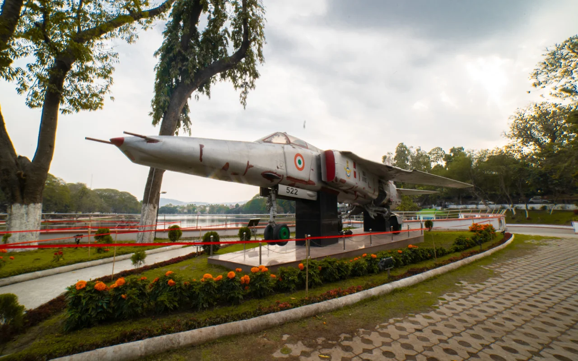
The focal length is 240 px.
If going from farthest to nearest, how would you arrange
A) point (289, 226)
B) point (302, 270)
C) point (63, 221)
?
point (289, 226) → point (63, 221) → point (302, 270)

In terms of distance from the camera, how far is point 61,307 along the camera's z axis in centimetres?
424

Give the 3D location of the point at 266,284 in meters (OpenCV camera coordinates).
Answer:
(-0.43, 2.02, 4.71)

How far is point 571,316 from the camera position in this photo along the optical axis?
4035 millimetres

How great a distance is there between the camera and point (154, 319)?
3.76 m

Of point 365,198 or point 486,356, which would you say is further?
point 365,198

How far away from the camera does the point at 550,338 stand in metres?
3.31

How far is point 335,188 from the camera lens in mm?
8727

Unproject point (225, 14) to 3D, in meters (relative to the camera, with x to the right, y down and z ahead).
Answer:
(-3.73, -9.69, 14.26)

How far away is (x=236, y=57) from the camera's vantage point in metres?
14.6

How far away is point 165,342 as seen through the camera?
294 centimetres

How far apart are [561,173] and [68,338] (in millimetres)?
16522

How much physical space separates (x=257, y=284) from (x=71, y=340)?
2654 mm

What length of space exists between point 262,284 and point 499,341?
3.58 meters

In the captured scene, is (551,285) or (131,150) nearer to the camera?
(131,150)

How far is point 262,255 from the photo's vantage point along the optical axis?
24.4ft

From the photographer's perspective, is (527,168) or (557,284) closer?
(557,284)

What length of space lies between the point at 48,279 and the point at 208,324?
5.66m

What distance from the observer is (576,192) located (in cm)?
3716

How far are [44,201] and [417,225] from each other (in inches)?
2103

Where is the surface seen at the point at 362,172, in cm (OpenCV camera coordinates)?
(298, -34, 985)

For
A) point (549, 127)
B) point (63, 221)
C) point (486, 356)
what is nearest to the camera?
point (486, 356)

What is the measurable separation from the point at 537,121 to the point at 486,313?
42585mm
